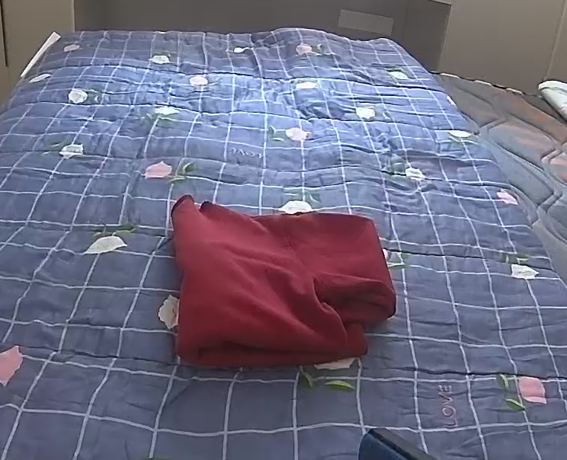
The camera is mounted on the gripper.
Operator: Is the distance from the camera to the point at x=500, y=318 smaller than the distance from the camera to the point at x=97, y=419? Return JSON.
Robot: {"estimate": false}
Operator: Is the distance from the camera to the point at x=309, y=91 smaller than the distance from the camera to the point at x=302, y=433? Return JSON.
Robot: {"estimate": false}
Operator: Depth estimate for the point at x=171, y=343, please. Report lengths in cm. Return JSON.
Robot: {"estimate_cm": 59.9}
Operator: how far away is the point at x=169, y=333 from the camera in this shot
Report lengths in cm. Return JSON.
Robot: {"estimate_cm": 60.9}
